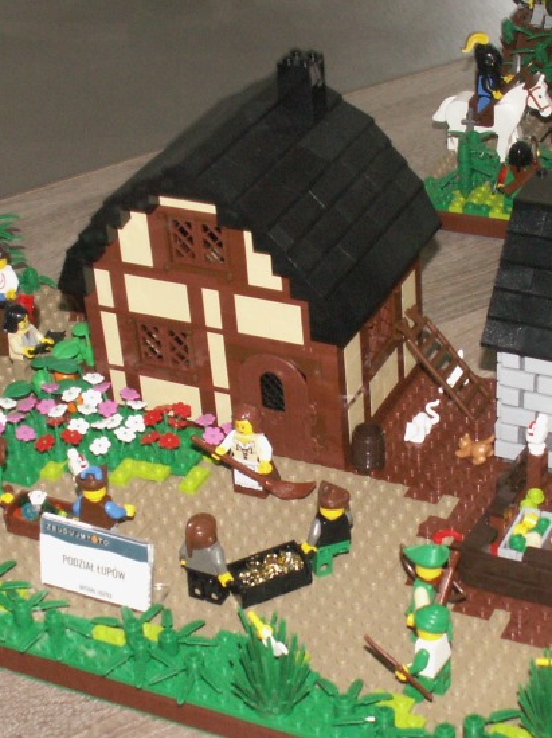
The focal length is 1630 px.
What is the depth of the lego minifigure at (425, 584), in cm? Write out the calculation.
Endpoints: (404, 546), (412, 627)
Real size: about 3.2 cm
Apparent size = sqrt((412 - 404)^2 + (627 - 546)^2) = 81 px
Depth = focal length * real size / apparent size = 1630 * 3.2 / 81 = 64.4 cm
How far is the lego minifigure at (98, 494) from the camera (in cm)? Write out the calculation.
Endpoints: (101, 467), (102, 528)
Real size: about 2.6 cm
Apparent size = sqrt((102 - 101)^2 + (528 - 467)^2) = 61 px
Depth = focal length * real size / apparent size = 1630 * 2.6 / 61 = 69.5 cm
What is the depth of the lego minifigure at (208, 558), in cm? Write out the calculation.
Endpoints: (192, 514), (215, 604)
Real size: about 3.8 cm
Apparent size = sqrt((215 - 192)^2 + (604 - 514)^2) = 93 px
Depth = focal length * real size / apparent size = 1630 * 3.8 / 93 = 66.6 cm
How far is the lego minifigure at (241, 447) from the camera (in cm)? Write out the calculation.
Endpoints: (231, 426), (268, 495)
Real size: about 3.5 cm
Apparent size = sqrt((268 - 231)^2 + (495 - 426)^2) = 78 px
Depth = focal length * real size / apparent size = 1630 * 3.5 / 78 = 73.1 cm
